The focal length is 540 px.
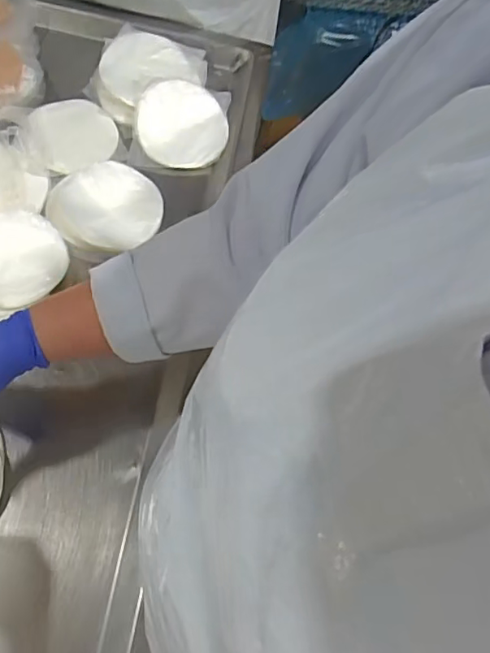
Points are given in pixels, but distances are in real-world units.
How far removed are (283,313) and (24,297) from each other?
40.9 centimetres

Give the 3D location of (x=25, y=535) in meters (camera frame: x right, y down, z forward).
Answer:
(-0.220, 0.206, 0.502)

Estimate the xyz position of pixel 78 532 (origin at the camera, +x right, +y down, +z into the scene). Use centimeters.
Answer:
(-17.3, 20.8, 52.6)

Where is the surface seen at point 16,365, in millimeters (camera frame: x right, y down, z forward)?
(-182, 31, 399)

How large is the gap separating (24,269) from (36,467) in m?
0.22

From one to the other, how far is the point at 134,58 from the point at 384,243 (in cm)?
65.5

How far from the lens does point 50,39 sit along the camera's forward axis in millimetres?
736

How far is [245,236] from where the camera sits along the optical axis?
38.9 cm

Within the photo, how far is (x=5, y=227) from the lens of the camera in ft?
1.89

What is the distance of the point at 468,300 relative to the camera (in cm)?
17.5

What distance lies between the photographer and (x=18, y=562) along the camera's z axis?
0.49 meters

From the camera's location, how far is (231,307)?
0.40 m

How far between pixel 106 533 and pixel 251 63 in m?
0.67

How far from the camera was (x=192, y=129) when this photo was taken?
2.414ft

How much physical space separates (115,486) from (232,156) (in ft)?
1.50

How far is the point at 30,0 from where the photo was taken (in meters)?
0.73

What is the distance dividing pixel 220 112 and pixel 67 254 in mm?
310

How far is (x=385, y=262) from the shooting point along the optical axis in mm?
213
